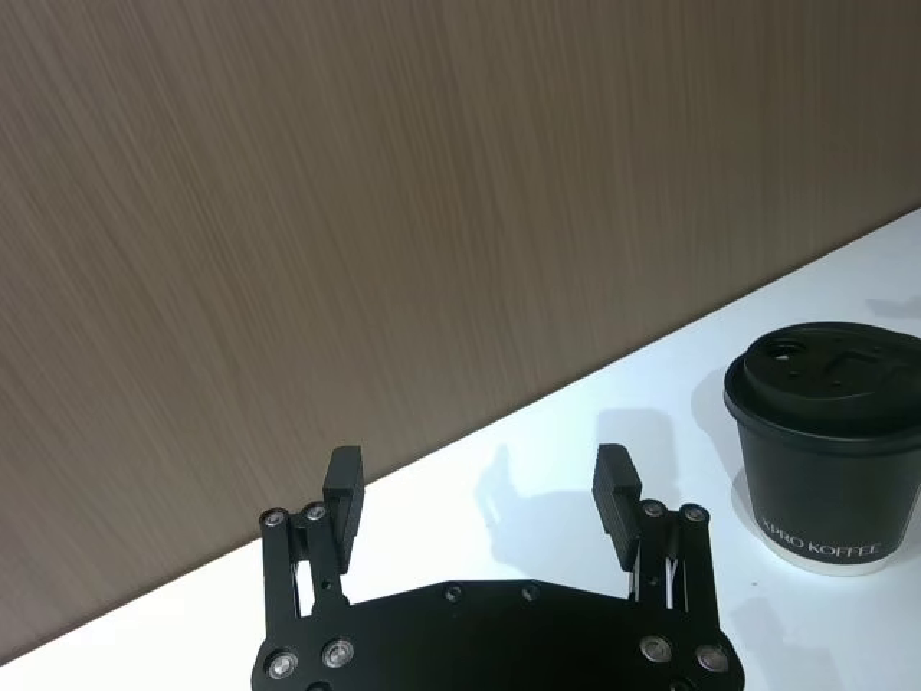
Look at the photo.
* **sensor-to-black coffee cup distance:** 9.0 inches
